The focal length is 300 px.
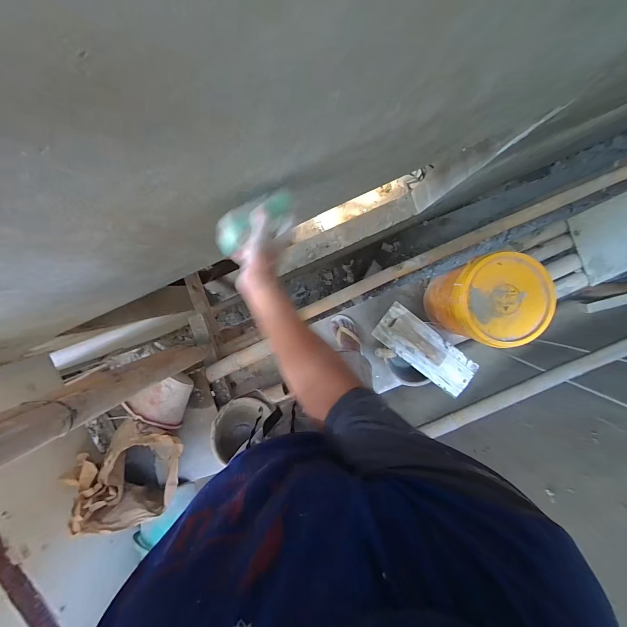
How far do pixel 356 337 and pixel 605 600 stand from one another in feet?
3.487

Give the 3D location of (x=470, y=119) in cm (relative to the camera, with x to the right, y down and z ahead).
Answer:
(33.4, -41.2, 64.7)

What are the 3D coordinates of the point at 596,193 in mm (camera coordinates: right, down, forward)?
(1137, -481, 1222)

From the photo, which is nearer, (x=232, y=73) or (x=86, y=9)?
(x=86, y=9)

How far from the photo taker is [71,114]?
8.92 inches

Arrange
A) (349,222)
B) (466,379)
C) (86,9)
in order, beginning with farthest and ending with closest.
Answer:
(349,222), (466,379), (86,9)

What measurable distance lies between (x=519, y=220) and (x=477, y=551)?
1.393m

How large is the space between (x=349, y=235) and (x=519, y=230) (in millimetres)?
1050

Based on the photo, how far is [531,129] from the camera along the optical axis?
37.32 inches

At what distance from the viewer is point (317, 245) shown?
6.785 ft

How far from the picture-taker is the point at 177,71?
23.4 centimetres

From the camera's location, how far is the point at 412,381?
3.862ft

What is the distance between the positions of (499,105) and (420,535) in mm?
798

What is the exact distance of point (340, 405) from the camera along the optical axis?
1.325ft

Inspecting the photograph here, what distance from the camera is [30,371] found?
1022mm

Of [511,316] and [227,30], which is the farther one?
[511,316]

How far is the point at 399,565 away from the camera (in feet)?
0.620

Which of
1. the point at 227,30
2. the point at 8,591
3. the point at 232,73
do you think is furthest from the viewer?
the point at 8,591

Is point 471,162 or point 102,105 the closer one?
point 102,105

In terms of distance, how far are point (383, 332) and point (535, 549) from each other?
0.951 m

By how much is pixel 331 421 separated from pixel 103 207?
0.385 metres

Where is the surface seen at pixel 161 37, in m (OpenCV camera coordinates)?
(-0.102, -0.185, 0.204)

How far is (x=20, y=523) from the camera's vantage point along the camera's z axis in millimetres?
864
